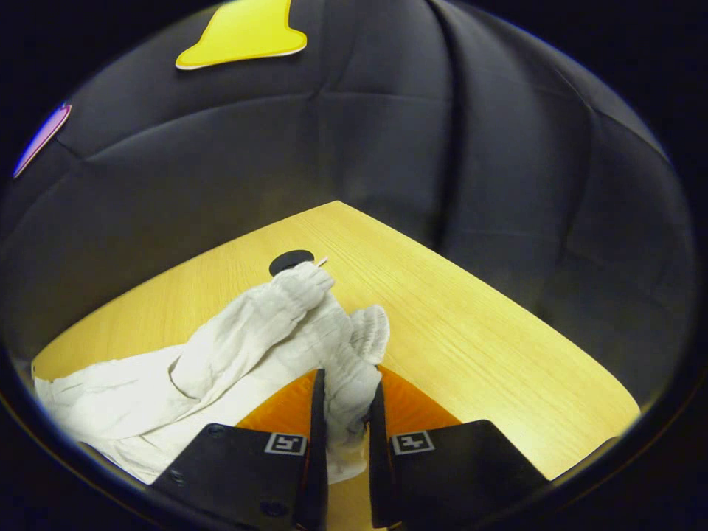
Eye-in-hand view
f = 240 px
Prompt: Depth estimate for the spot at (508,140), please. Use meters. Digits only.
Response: 0.248

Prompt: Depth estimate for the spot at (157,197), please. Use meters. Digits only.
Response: 0.196

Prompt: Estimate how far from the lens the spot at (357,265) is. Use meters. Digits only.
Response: 0.238

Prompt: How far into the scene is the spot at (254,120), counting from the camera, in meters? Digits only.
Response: 0.209

